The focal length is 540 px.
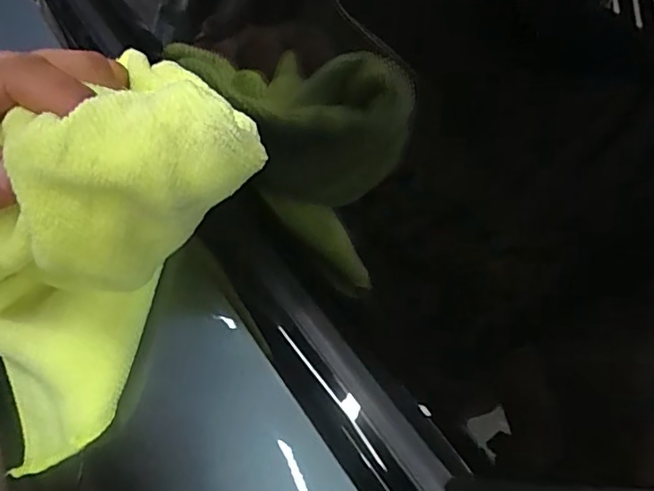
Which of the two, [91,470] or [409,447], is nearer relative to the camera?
[409,447]

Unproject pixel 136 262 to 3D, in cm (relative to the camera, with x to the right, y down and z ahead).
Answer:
(-6.7, 0.6, 18.7)

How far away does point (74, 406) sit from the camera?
0.794 feet

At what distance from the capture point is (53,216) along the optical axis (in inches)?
6.38

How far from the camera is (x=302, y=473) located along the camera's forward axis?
0.707ft

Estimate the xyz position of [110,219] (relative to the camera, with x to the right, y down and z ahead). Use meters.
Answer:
(-0.068, -0.008, 0.167)

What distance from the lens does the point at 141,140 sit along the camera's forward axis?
0.151 metres

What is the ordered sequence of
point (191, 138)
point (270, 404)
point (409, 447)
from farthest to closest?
1. point (270, 404)
2. point (409, 447)
3. point (191, 138)

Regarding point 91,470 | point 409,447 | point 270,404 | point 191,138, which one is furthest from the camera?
point 91,470

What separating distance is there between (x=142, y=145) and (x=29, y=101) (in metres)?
0.068

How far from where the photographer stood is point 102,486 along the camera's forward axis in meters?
0.292

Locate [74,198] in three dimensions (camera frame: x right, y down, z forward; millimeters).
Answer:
(-77, -14, 160)

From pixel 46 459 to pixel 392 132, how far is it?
22.8cm

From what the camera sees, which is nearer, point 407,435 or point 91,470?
point 407,435

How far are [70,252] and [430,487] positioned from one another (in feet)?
0.476

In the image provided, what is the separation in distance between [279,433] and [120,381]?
0.077m

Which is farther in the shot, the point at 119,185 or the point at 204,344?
the point at 204,344

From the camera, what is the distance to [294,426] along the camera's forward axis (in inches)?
8.60

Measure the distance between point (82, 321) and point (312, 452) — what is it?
0.381 ft

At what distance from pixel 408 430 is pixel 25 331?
183 millimetres

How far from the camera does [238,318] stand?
0.238 meters

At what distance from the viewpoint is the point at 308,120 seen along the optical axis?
0.669 feet

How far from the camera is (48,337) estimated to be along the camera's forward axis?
0.243 m
